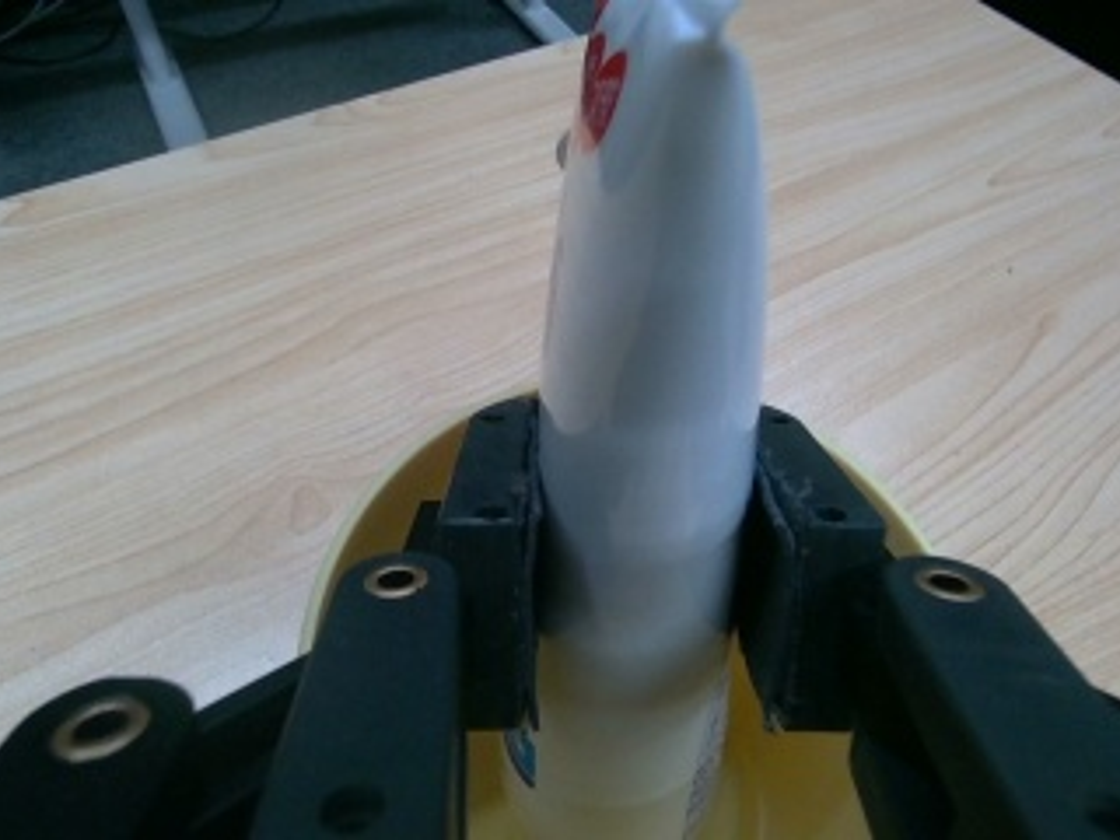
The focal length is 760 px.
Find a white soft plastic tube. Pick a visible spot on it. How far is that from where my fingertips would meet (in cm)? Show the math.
Where the fingertips would meet: at (618, 471), depth ≈ 11.4 cm
White soft plastic tube: at (652, 344), depth ≈ 6.9 cm
Ahead = object depth − fingertip depth = 6.9 − 11.4 = -4.5 cm
Right of the fingertips ≈ -0.1 cm
Down from the fingertips ≈ -1.4 cm
Straight-line distance = √(ahead² + right² + down²) = √((-4.5)² + (-0.1)² + (-1.4)²) = 4.7 cm
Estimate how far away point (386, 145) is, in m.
0.309
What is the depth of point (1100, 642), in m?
0.203
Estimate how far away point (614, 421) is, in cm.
7.4
